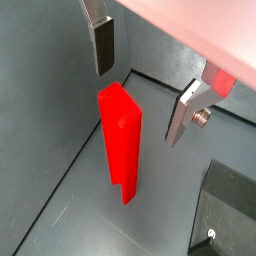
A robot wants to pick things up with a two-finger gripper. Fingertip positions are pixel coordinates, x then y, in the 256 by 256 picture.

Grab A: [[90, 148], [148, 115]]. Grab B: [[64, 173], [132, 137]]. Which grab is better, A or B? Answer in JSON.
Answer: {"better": "A", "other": "finger_hits_object"}

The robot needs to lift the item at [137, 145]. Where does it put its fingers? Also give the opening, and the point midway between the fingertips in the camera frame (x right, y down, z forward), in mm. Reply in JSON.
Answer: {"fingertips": [[90, 148], [147, 112]], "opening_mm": 68, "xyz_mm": [-4, 0, 163]}

